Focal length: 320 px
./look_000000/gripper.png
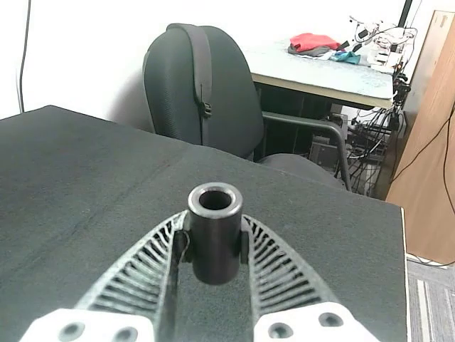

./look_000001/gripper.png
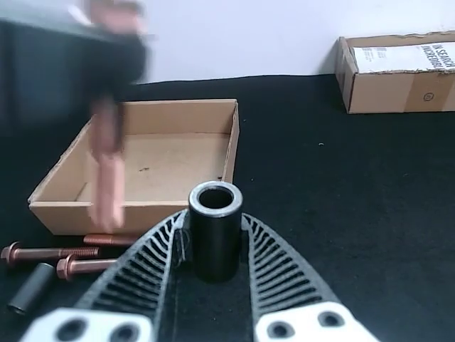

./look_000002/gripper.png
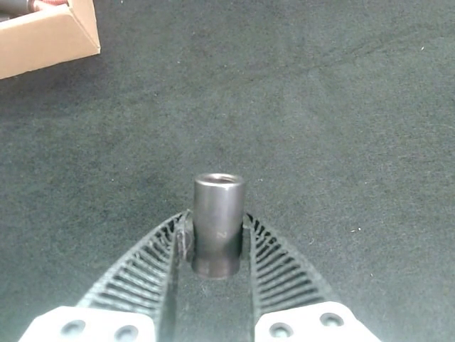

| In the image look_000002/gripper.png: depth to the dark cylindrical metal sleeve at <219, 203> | 0.116 m. |
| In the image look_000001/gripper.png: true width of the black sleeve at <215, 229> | 0.019 m. |
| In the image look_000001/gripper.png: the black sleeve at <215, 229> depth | 0.112 m. |
